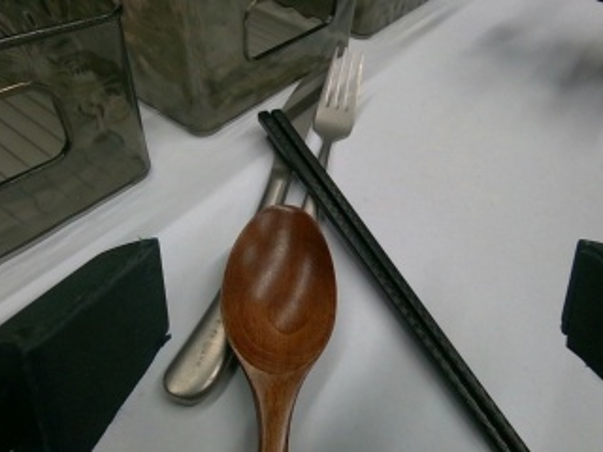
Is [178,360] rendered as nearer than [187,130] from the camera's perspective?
Yes

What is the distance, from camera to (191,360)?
5.61 inches

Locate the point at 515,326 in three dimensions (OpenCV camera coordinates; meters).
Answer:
(0.091, 0.043, 0.168)

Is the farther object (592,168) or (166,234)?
(592,168)

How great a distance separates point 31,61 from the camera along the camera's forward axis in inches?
5.33

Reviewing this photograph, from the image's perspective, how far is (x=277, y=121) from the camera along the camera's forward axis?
22.0 cm

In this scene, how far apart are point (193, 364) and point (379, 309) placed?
7.5cm

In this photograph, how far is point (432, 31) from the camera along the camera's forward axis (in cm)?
34.9

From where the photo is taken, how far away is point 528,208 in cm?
21.6

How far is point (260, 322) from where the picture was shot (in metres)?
0.14

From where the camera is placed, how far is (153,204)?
194 mm

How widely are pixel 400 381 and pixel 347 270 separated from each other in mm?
51

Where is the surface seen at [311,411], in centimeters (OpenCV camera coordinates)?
(0.4, 6.4, 14.0)

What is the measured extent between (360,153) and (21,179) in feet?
0.52

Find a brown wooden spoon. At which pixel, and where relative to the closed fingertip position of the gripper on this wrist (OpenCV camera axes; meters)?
(277, 298), offset (-0.025, 0.018, 0.034)

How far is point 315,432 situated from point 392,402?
0.097ft

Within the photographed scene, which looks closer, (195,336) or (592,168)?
(195,336)

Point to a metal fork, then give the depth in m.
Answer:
[336,93], 0.261 m

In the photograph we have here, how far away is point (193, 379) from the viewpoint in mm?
139
